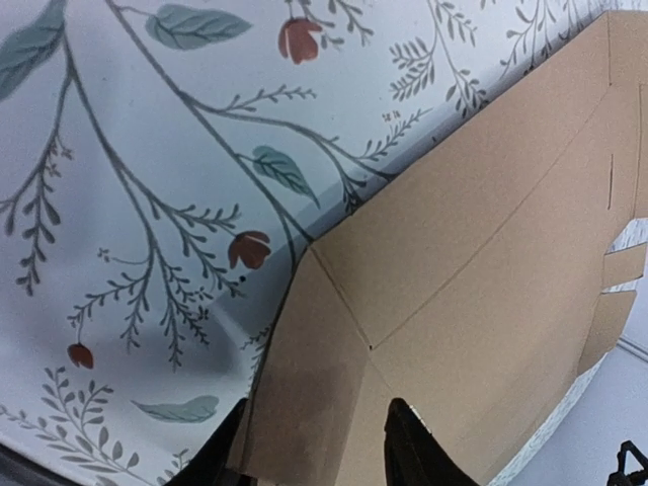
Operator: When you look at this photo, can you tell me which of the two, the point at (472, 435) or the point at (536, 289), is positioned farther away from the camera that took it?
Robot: the point at (472, 435)
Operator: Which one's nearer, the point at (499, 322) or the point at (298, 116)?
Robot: the point at (298, 116)
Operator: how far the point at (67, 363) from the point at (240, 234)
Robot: 6.2 centimeters
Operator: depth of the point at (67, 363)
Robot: 7.3 centimeters
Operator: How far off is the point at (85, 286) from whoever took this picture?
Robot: 7.1 centimeters
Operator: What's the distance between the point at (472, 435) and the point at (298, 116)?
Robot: 28.2 centimeters
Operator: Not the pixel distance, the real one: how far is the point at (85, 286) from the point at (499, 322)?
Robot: 19.6 centimeters
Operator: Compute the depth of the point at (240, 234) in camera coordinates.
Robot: 8.7 centimeters
